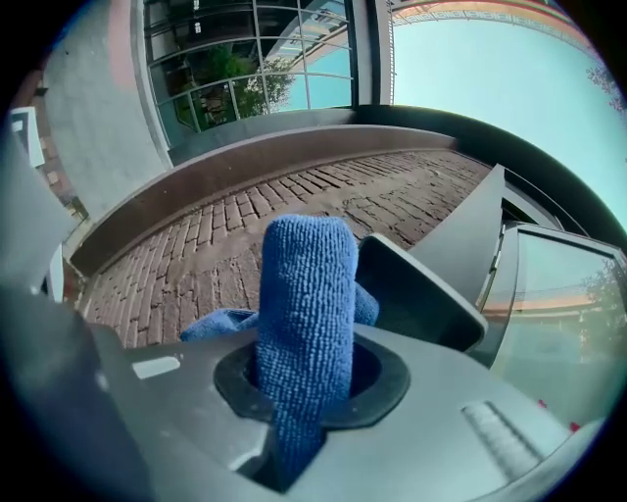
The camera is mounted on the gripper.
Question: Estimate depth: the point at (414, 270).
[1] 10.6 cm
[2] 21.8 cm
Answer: 1

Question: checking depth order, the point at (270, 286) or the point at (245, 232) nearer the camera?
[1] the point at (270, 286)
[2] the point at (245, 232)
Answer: 1

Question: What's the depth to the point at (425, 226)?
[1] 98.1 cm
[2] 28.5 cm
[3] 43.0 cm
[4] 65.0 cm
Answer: 3

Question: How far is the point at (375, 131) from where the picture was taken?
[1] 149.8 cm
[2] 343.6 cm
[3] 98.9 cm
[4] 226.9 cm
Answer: 3

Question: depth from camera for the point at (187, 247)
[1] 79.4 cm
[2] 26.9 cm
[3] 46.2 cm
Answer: 3

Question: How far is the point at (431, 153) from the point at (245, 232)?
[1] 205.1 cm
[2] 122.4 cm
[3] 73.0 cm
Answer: 1

